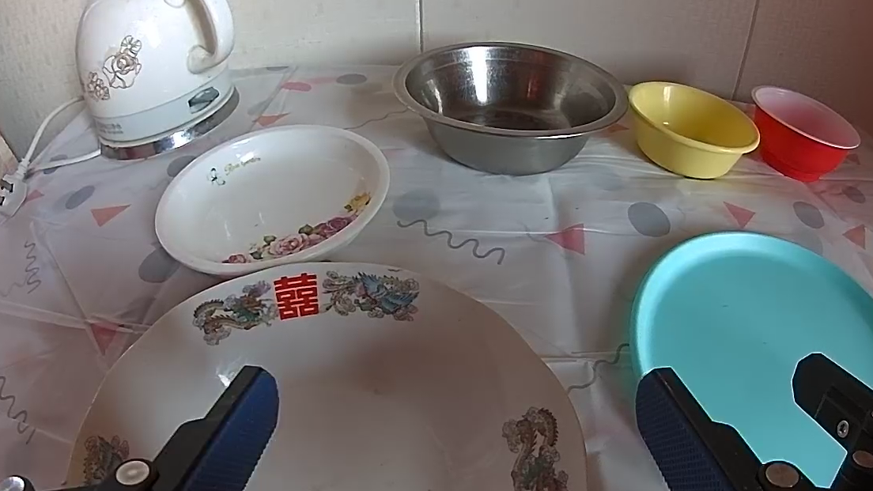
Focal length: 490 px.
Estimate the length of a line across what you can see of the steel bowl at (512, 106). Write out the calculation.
True span ~ 14.9 cm
Opposite edges: (399, 99), (621, 118)
Span in the image = sqrt((621 - 399)**2 + (118 - 99)**2) = 223 px
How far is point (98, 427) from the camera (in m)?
0.14
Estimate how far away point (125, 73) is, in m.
0.31
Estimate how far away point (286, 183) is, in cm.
32.4
